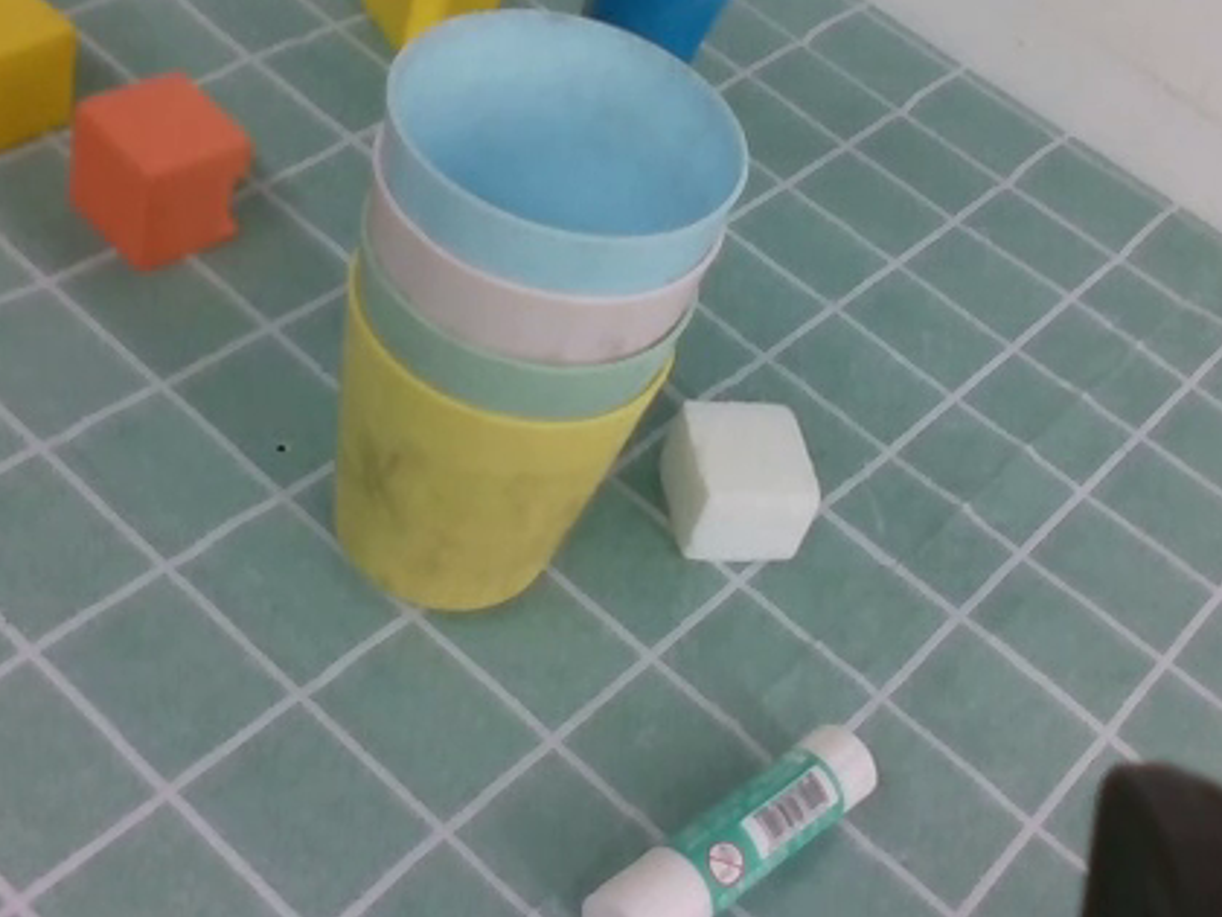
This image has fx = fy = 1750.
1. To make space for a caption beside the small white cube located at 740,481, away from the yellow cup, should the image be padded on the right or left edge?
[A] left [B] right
[B]
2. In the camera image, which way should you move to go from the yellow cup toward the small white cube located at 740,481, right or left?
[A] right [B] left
[A]
